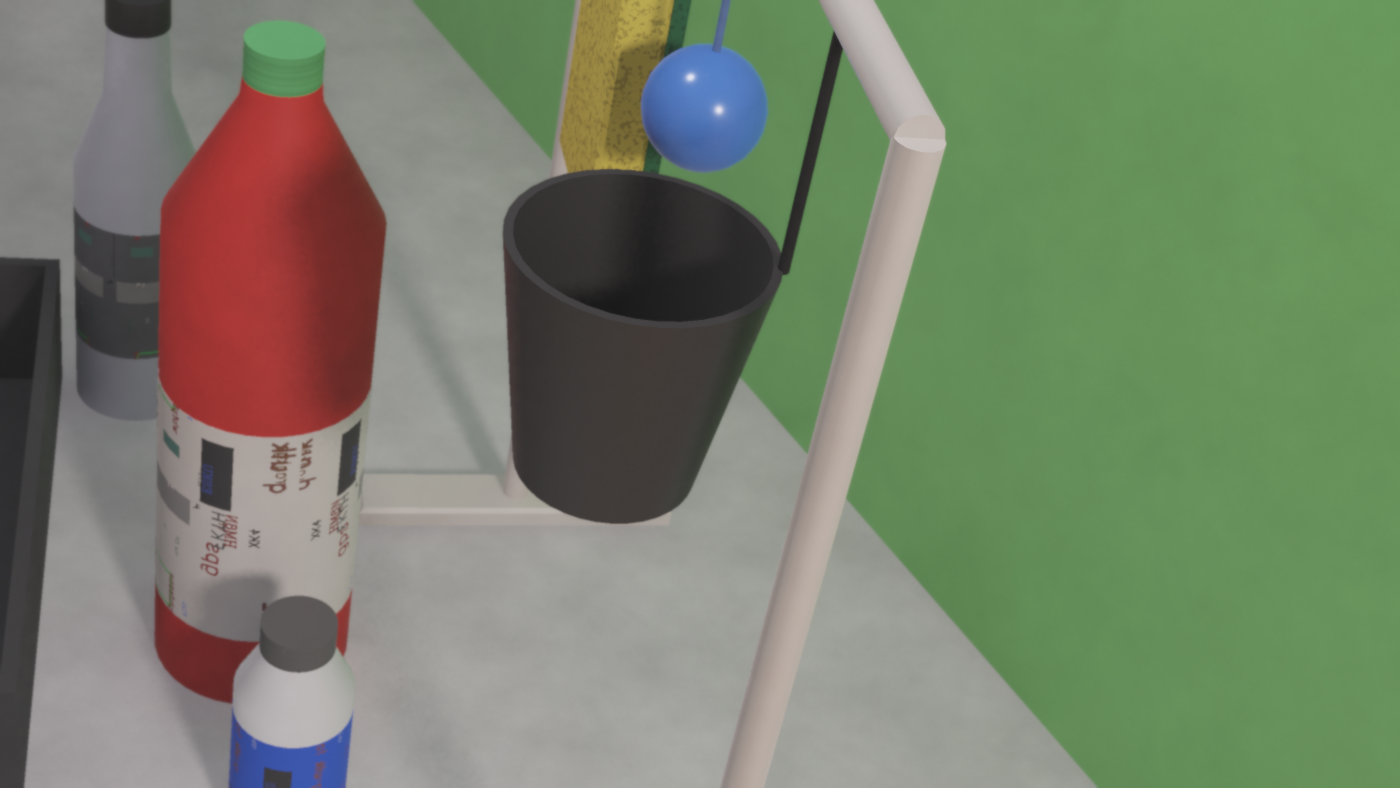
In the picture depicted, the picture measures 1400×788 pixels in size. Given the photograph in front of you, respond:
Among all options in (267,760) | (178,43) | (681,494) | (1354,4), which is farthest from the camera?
(178,43)

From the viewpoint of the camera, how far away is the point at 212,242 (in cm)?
76.2

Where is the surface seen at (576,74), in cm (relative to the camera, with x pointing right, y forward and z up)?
(-4.8, 77.4, 12.3)

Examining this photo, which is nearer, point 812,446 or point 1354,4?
point 812,446

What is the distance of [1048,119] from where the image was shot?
894 mm

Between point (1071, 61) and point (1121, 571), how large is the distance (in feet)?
0.752

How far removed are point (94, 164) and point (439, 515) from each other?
238 millimetres

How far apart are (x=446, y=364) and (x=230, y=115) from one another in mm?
376

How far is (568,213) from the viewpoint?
0.614m

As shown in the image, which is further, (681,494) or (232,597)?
(232,597)

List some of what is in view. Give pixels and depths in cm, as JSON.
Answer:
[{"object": "cup", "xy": [614, 377], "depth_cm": 56.8}]

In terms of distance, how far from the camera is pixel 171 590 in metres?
0.876

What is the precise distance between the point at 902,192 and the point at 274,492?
16.48 inches

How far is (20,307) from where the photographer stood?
102.0 cm

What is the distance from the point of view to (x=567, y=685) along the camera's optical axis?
94.4cm

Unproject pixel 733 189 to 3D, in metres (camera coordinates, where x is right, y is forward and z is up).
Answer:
(0.019, 1.132, 0.115)

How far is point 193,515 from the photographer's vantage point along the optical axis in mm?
840

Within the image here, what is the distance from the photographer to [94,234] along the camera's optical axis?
97.6cm
